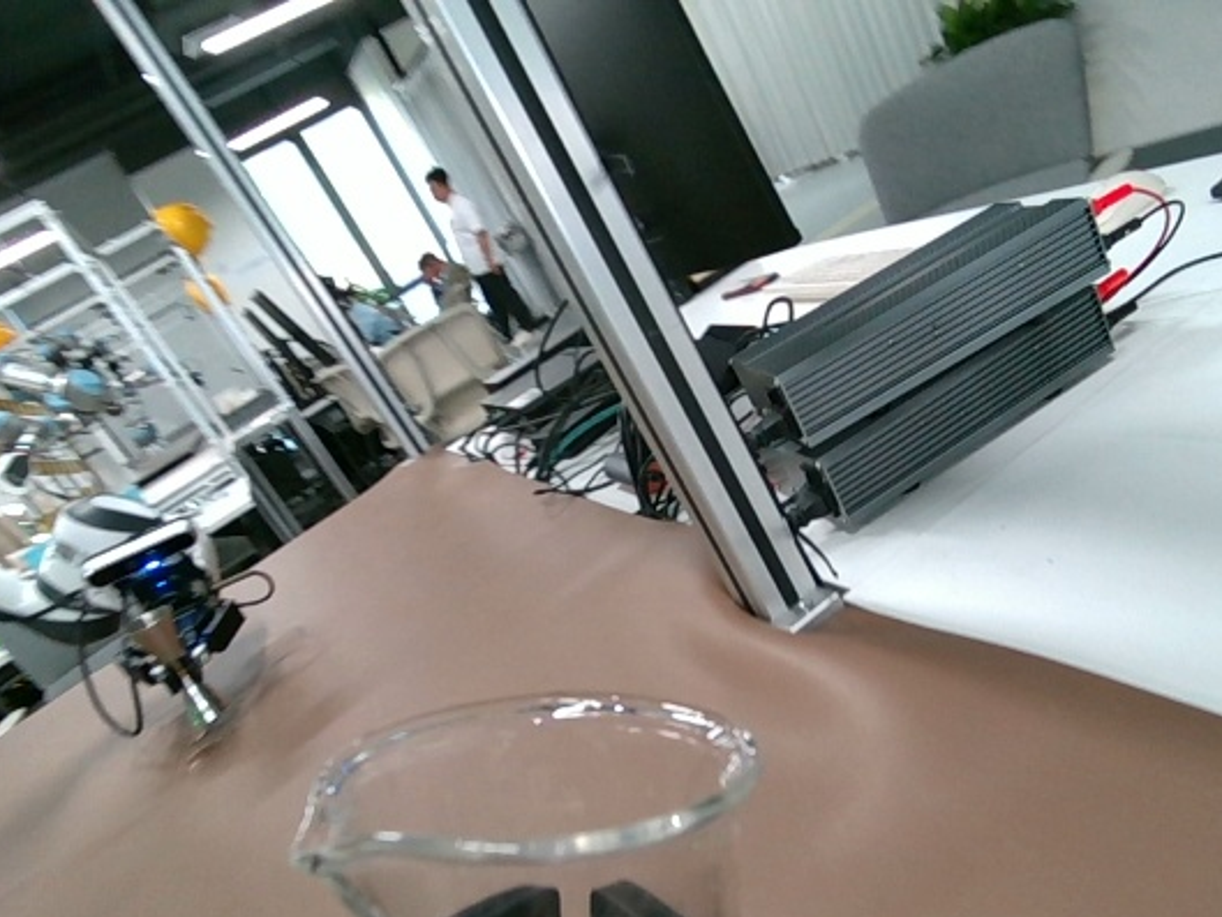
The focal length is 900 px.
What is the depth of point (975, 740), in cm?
39.1
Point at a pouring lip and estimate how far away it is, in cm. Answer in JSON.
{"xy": [326, 844], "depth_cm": 11.1}
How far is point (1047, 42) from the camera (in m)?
1.585
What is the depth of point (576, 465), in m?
1.089
